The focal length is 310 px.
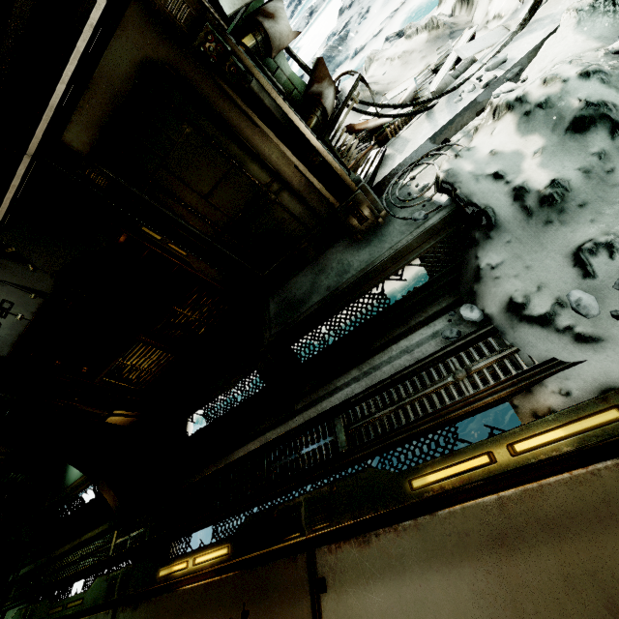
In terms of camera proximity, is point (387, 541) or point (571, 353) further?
point (387, 541)

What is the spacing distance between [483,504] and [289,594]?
1.84m

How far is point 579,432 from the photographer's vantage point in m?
1.84

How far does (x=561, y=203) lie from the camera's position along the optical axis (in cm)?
222

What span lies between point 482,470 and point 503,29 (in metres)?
4.64

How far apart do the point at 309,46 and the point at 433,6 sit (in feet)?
34.5

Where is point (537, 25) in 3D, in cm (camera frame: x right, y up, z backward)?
(229, 285, -311)

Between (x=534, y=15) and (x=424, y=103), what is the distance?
1.25 meters

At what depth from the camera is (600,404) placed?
1.84 m

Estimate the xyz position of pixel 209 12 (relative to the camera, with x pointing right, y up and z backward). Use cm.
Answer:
(-71, 212, -221)

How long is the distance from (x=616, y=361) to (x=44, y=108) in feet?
14.9

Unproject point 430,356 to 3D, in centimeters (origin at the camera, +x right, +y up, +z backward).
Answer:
(106, -41, -271)

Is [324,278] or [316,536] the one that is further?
[324,278]

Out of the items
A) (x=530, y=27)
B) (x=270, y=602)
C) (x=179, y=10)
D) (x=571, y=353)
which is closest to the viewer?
(x=571, y=353)

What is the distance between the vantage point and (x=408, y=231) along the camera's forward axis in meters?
3.01

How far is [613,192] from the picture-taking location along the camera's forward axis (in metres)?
2.09

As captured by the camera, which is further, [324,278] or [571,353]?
[324,278]

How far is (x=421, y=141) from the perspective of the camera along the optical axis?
3539mm

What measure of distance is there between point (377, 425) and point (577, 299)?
176 cm

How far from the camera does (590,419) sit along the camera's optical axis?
1.84 metres

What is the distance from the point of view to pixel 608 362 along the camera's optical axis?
191cm

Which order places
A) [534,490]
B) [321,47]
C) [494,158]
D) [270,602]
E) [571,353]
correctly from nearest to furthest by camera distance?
[534,490]
[571,353]
[494,158]
[270,602]
[321,47]

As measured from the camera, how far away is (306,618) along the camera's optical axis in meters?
2.46
